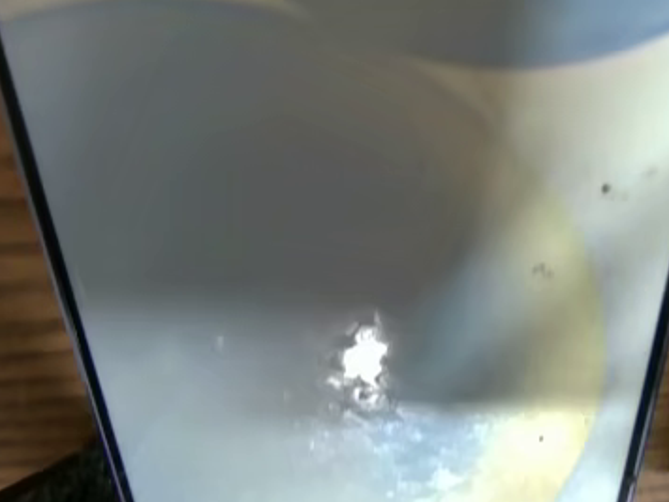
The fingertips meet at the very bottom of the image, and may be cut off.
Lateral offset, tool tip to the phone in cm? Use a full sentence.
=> To be in line with the phone, the fingertips should slide 0.4 cm to the left.
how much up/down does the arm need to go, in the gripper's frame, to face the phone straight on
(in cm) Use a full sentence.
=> On the wrist cam picture, the phone is away from where the fingers aim, vertically, by 5.6 cm up.
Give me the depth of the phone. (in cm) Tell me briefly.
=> The phone sits 6.9 cm from the camera.
